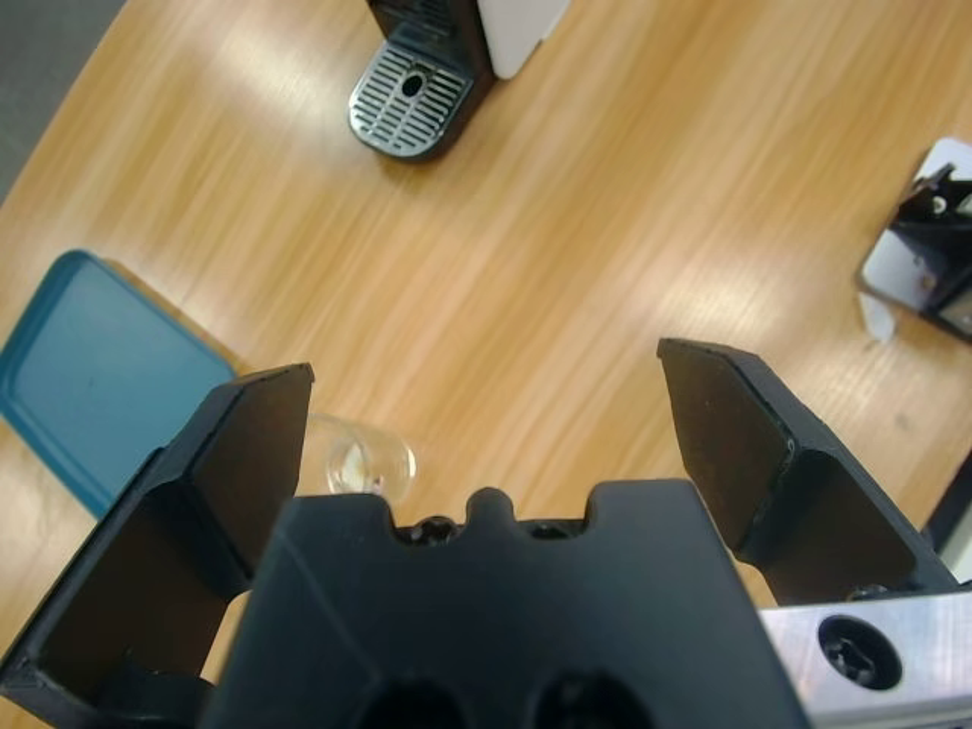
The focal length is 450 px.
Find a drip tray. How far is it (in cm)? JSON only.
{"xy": [403, 105], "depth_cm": 32.6}
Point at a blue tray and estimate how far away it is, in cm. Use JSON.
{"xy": [102, 372], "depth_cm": 38.8}
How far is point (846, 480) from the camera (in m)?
0.069
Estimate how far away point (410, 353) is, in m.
0.333
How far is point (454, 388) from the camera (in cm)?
32.4
